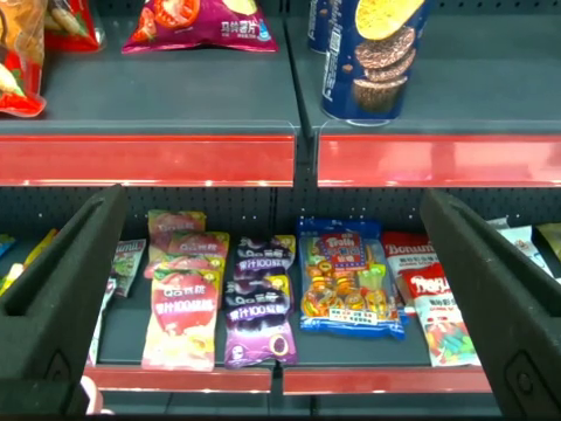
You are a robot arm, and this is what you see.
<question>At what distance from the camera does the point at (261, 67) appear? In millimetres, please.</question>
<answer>approximately 388 millimetres</answer>
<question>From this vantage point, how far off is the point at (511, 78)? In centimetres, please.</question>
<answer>approximately 39.3 centimetres</answer>
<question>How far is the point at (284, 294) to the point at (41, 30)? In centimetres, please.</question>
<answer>approximately 48.6 centimetres</answer>
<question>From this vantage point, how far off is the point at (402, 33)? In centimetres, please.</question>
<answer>approximately 26.9 centimetres</answer>
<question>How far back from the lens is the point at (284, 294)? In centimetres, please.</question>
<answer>approximately 64.2 centimetres</answer>
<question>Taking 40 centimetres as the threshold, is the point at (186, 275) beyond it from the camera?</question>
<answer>yes</answer>
